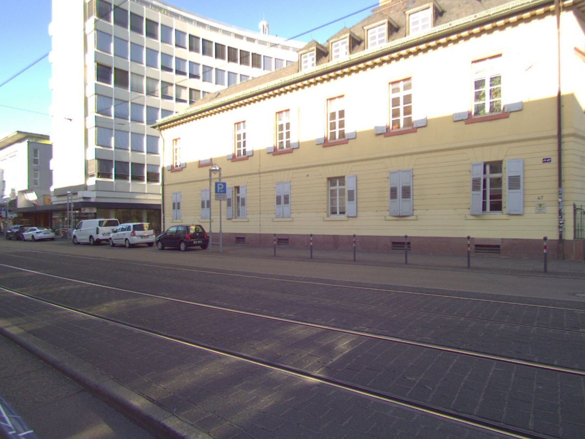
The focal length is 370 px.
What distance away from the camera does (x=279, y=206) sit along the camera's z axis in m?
21.1

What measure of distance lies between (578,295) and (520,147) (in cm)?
818

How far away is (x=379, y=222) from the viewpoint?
680 inches

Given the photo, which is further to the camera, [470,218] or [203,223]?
[203,223]

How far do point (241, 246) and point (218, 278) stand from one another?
527 inches

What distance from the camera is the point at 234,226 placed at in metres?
23.5

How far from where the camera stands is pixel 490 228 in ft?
47.2

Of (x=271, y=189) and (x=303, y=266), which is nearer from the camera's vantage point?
(x=303, y=266)

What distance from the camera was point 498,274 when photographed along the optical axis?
1070 centimetres

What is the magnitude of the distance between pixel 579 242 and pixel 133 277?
14.4 metres

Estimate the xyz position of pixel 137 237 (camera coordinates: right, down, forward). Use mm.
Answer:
(-10070, 1120, 23657)

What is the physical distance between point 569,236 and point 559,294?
714 centimetres

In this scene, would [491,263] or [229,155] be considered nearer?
[491,263]

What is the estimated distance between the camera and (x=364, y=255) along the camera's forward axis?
16032mm

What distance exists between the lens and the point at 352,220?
716 inches

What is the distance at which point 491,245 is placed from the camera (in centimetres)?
1455

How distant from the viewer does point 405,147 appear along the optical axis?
16486 millimetres

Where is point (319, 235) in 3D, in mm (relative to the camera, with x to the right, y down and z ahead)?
(1406, 823, 19409)

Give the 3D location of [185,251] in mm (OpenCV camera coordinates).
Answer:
(-5924, 1730, 20125)

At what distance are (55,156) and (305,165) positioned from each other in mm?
36755

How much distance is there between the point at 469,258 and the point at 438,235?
77.0 inches

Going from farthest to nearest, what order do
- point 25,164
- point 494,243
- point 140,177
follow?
point 25,164, point 140,177, point 494,243

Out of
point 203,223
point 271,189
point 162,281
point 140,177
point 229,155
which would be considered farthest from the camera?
point 140,177
